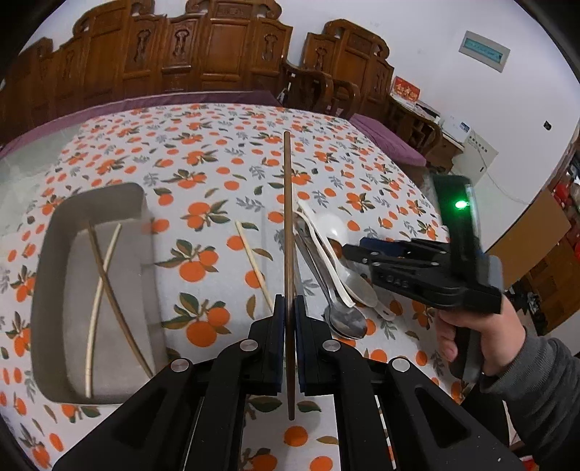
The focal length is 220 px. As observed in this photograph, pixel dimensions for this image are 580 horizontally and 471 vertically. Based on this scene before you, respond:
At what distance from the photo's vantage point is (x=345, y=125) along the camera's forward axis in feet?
2.082

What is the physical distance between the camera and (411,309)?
0.250m

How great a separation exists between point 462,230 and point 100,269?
332 millimetres

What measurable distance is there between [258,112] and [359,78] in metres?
1.103

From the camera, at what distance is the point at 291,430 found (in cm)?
14.0

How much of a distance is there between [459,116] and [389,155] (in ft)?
3.540

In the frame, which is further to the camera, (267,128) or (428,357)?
(267,128)

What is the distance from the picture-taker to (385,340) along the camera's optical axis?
0.215 metres

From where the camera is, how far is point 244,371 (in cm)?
7.0

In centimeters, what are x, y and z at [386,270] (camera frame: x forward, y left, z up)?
(17.2, -8.1, -2.0)

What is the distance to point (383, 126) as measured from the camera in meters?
1.219

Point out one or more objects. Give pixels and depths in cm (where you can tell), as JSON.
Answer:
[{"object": "bench", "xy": [228, 54]}, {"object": "grey tray", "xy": [54, 253]}, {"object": "dark brown chopstick", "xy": [287, 218]}, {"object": "pale chopstick", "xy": [254, 265], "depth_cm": 23.2}]

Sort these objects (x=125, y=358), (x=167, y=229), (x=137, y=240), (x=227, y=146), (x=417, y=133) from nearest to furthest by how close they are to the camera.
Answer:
(x=125, y=358), (x=137, y=240), (x=167, y=229), (x=227, y=146), (x=417, y=133)

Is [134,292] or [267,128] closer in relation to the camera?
[134,292]

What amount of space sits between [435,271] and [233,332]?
7.10 inches

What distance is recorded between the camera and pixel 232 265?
226 millimetres

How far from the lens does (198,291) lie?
198mm

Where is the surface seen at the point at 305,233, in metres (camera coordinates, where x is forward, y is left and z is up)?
(0.280, -0.020, 0.017)
